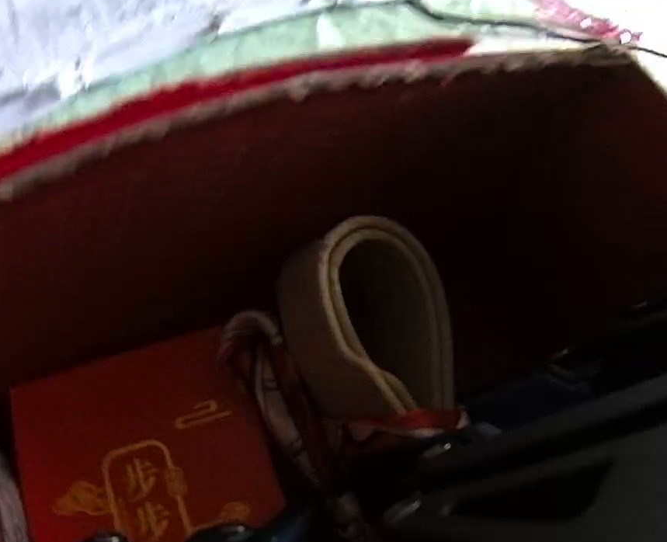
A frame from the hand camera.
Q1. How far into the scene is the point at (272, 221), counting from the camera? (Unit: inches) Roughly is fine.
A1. About 6in.

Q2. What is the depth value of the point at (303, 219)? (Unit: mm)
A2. About 162mm.

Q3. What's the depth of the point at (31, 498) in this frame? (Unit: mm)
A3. About 145mm.

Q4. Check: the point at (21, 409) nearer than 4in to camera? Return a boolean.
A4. False

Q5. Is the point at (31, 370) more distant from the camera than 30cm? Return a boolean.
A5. False

